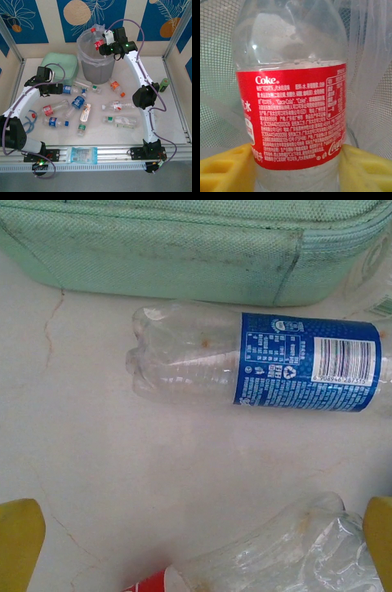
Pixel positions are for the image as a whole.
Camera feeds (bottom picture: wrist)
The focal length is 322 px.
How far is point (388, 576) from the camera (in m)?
0.083
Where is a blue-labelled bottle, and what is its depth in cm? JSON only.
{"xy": [294, 363], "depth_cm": 17.2}
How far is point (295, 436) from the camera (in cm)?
22.6
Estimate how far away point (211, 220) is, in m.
0.157
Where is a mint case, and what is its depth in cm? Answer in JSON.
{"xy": [164, 250], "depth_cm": 17.0}
